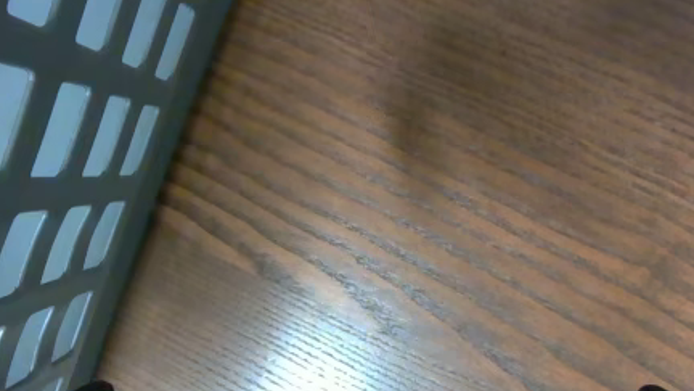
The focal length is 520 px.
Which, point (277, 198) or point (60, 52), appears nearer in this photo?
point (60, 52)

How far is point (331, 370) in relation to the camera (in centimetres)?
22.9

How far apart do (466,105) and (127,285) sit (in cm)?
17.6

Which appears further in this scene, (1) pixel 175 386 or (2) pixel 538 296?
(1) pixel 175 386

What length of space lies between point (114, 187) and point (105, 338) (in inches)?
3.82

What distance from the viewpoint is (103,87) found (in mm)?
158

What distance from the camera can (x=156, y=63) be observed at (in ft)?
0.616

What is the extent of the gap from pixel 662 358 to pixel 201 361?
0.659ft

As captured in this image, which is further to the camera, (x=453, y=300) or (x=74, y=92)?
(x=453, y=300)

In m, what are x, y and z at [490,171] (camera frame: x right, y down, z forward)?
(0.060, -0.010, 0.218)

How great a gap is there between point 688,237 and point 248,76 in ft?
0.648

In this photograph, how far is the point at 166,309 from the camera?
0.245 metres

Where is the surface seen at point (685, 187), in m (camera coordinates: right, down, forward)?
(0.136, -0.003, 0.203)

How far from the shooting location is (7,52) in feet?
0.386

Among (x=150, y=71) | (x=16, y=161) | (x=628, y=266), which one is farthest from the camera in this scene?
(x=628, y=266)

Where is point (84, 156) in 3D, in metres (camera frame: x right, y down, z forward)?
(-0.078, -0.011, 0.160)

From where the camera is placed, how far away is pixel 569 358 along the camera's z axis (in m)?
0.210

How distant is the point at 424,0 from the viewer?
0.735 ft

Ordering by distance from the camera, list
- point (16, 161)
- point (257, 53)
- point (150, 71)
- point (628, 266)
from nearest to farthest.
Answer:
point (16, 161) < point (150, 71) < point (628, 266) < point (257, 53)

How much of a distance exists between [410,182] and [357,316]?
0.206 ft

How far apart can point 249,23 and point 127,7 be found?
88 mm

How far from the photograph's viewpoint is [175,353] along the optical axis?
244mm

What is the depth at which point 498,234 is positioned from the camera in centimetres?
21.7
